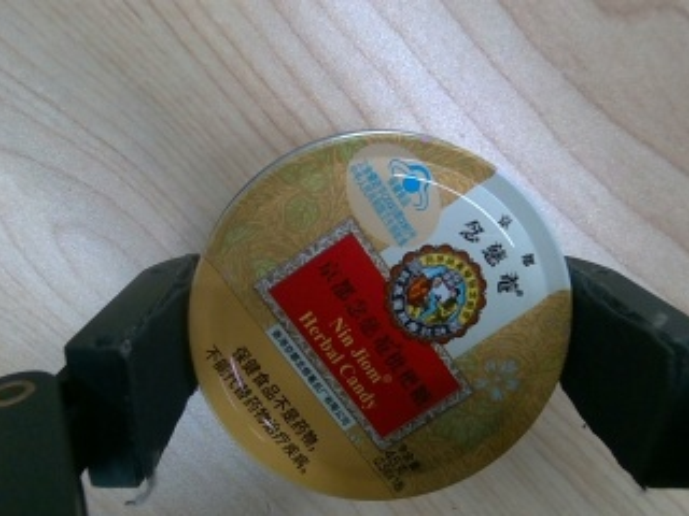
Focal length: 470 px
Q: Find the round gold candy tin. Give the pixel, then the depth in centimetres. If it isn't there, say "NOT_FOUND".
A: (380, 312), 8 centimeters
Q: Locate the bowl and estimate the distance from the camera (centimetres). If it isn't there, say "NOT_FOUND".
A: NOT_FOUND
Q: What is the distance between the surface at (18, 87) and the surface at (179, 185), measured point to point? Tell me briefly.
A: I'd say 4 centimeters.
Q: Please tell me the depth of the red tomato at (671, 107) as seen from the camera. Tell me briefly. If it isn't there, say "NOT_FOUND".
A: NOT_FOUND
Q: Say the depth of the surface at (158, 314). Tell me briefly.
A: 7 centimeters from the camera.
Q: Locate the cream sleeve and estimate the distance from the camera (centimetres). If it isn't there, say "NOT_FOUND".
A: NOT_FOUND
